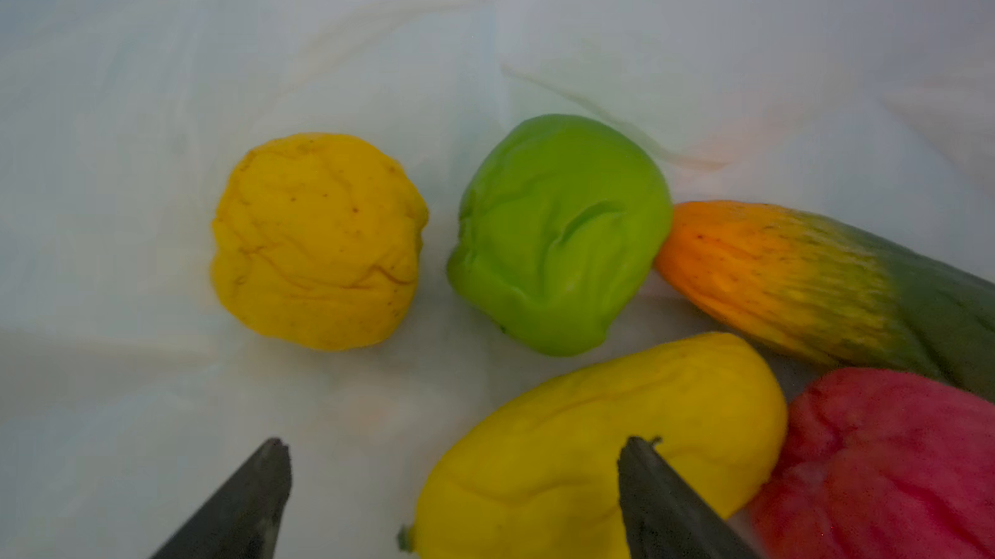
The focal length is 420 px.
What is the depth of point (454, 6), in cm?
26.0
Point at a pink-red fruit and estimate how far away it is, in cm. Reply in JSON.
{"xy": [895, 486], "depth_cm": 9.8}
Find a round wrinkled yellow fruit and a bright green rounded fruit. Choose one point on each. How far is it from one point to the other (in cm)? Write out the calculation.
Round wrinkled yellow fruit: at (318, 241), depth ≈ 12.4 cm
Bright green rounded fruit: at (558, 234), depth ≈ 12.3 cm
Difference across the image ≈ 7.0 cm
Depth difference = 12.4 − 12.3 = 0.1 cm
Distance = √(difference across the image² + depth difference²) = √(7.0² + 0.1²) = 7.0 cm
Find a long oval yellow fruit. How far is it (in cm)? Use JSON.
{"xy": [555, 492], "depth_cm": 11.0}
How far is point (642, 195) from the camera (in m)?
0.128
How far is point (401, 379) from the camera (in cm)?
16.4
